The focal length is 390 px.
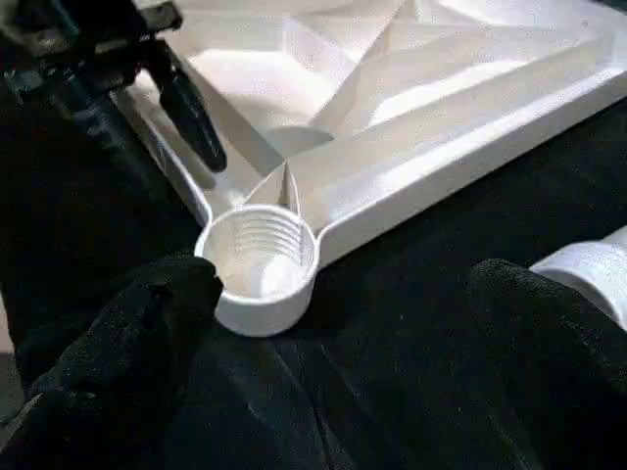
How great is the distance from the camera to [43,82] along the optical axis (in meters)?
0.190

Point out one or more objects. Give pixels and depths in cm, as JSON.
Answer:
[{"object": "corner socket", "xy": [257, 264], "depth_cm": 20.0}]

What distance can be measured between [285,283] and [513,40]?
0.394 metres

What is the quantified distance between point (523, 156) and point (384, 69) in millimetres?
149

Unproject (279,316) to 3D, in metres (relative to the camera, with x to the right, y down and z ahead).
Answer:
(-0.017, 0.039, 0.193)

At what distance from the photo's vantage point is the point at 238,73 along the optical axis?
1.231 ft

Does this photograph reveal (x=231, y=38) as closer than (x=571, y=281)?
No

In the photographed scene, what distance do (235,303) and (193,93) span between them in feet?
0.421

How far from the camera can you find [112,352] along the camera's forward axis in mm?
62

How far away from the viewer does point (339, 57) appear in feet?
1.205

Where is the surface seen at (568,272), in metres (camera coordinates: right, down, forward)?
(0.144, 0.019, 0.218)

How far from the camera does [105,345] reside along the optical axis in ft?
0.208

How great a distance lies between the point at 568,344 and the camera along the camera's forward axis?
2.64 inches

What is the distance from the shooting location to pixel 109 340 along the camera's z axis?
0.064 meters

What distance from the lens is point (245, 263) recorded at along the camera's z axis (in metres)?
0.200

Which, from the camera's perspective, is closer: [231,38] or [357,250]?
[357,250]

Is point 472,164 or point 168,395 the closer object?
point 168,395

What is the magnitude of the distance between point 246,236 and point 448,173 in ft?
0.488
